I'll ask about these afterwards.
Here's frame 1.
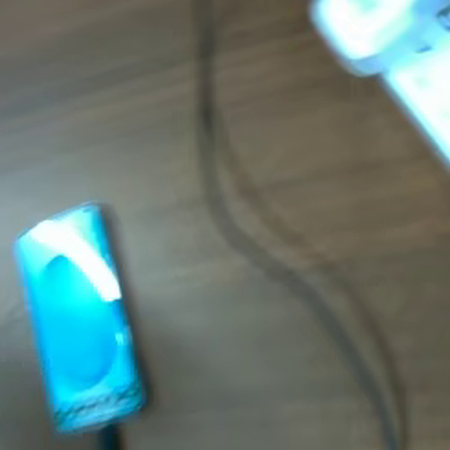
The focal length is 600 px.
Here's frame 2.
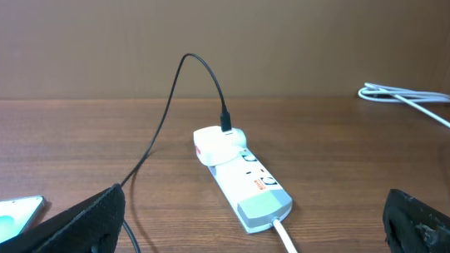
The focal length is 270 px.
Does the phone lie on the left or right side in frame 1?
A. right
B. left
B. left
